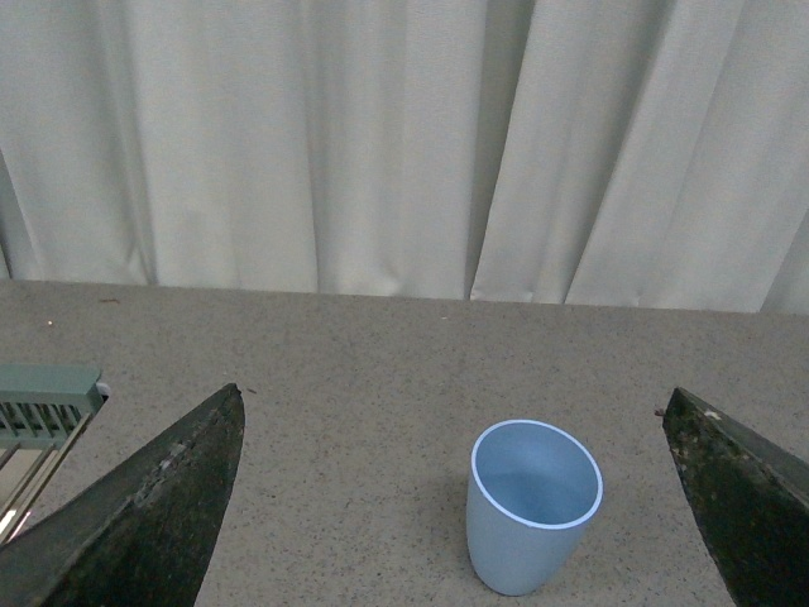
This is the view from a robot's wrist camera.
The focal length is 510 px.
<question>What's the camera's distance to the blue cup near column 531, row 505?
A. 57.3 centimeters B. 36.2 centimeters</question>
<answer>B</answer>
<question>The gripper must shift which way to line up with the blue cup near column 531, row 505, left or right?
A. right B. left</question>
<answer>A</answer>
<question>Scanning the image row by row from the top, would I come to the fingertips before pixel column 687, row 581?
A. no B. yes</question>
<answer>B</answer>
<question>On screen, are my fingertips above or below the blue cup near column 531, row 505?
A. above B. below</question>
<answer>A</answer>
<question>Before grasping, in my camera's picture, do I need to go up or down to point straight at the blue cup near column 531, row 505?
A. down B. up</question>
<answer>A</answer>
